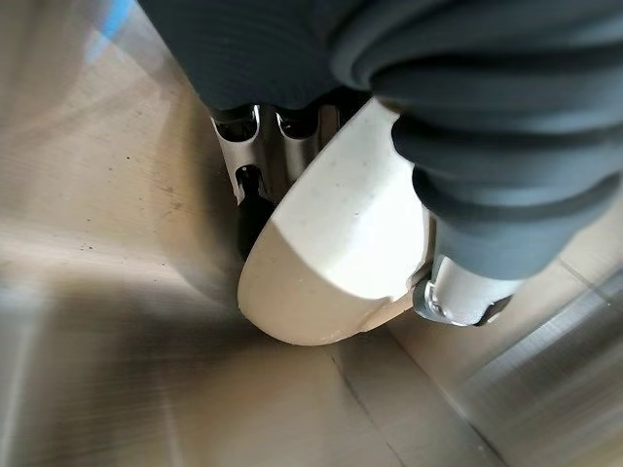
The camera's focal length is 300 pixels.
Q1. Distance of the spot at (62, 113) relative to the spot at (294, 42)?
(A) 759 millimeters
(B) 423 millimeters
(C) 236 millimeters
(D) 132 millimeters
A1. D

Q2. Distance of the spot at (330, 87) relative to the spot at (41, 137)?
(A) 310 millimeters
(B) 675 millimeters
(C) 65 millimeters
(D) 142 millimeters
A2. D

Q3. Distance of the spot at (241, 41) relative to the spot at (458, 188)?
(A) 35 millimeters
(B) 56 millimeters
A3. B

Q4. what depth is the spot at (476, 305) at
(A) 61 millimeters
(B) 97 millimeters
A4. B

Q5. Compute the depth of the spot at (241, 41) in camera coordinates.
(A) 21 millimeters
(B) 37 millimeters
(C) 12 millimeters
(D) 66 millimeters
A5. D

